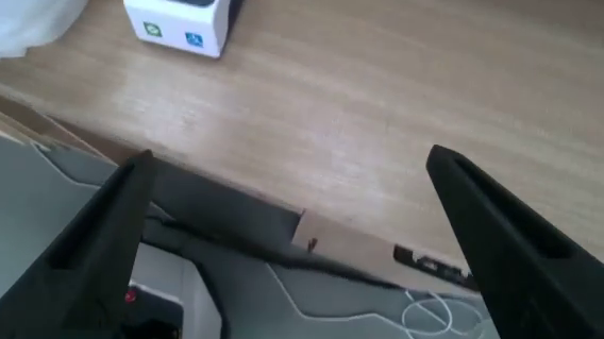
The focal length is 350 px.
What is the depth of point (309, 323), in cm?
100.4
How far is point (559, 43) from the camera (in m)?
0.36
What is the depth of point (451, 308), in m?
1.01
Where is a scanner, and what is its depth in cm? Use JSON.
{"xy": [182, 13], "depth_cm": 31.5}
